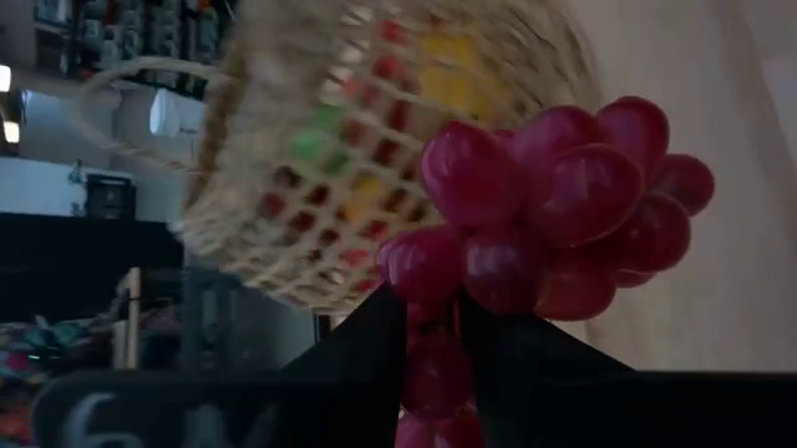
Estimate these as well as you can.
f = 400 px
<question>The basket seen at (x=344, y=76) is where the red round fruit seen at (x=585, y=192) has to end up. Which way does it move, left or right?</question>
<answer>left</answer>
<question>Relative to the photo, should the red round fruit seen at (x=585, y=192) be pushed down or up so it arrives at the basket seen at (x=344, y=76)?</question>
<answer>up</answer>
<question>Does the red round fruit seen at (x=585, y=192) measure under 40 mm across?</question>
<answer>yes</answer>
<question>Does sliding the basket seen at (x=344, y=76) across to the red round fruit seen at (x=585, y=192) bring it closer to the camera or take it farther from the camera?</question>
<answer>closer</answer>
